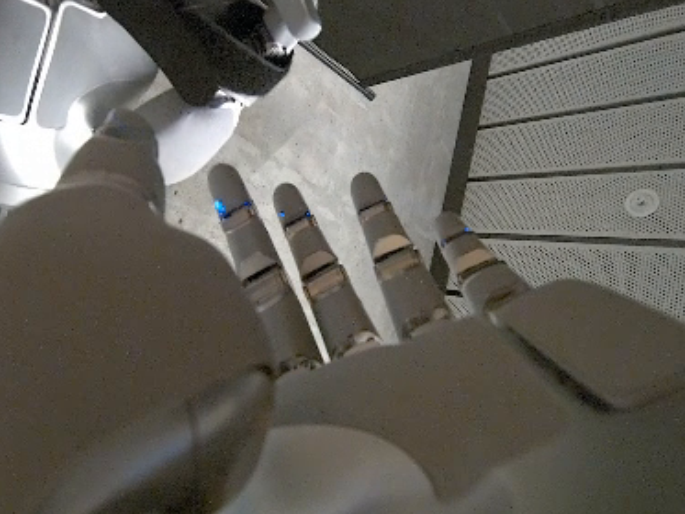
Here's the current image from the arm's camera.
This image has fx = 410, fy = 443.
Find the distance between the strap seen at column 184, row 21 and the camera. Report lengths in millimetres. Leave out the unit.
160
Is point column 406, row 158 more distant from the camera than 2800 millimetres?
no
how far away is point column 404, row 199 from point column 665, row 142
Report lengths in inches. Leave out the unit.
28.2
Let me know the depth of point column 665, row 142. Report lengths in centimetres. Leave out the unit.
118.5
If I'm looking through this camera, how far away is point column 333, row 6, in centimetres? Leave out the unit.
79.5
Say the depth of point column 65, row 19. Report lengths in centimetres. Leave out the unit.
15.2
